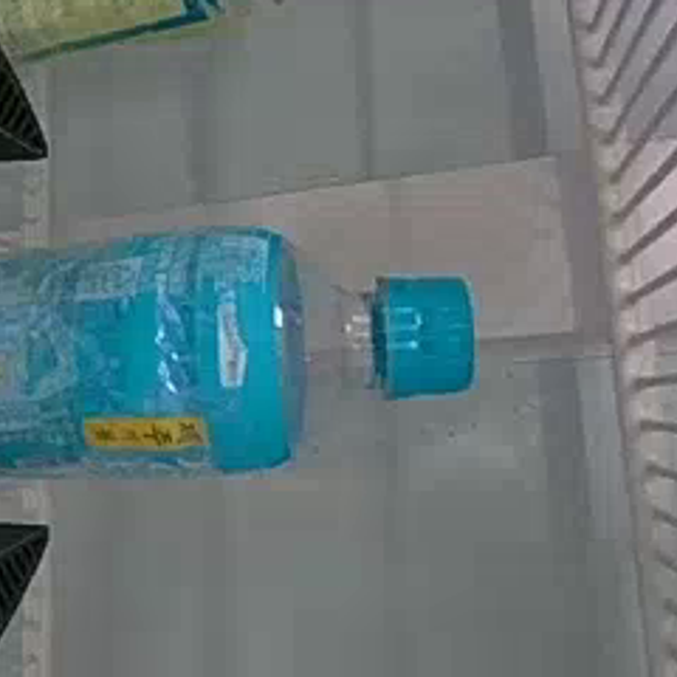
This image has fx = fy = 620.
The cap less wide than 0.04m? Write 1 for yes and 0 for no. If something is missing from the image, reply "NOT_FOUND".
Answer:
1
